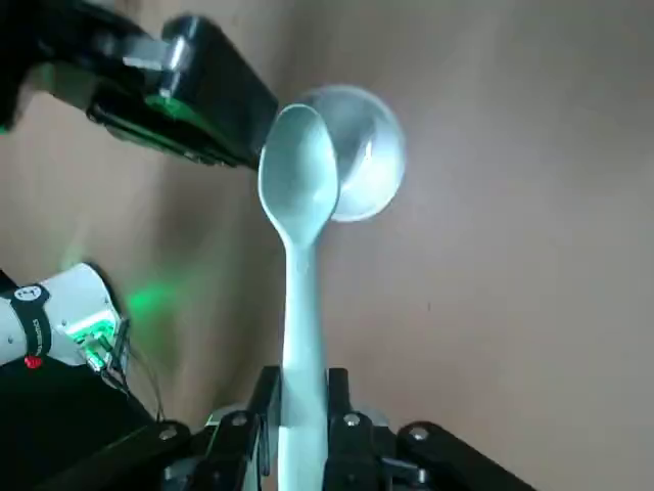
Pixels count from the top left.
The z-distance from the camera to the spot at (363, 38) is 38 centimeters.
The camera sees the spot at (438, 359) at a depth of 42 centimeters.
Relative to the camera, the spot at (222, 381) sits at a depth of 64 centimeters.
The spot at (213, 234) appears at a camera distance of 56 centimeters.
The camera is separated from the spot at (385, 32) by 37 centimeters.
